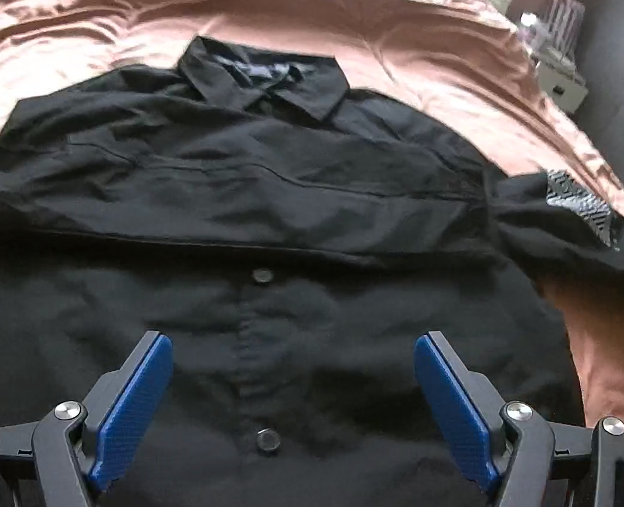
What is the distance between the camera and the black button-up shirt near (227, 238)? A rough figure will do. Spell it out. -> Nine inches.
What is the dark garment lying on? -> A shiny pinkish fabric
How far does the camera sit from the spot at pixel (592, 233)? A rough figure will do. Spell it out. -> Thirteen inches.
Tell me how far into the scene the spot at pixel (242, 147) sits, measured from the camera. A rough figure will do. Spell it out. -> Eleven inches.
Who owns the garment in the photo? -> Can't tell from the photo
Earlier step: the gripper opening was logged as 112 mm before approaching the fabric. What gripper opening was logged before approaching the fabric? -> 112 mm
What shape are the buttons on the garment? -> Round
